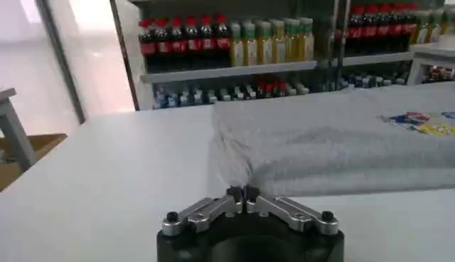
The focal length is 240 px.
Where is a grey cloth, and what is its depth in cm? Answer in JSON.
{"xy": [310, 144], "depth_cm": 29.2}
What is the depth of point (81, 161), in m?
0.298
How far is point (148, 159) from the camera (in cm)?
29.5
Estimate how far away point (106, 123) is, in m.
0.412
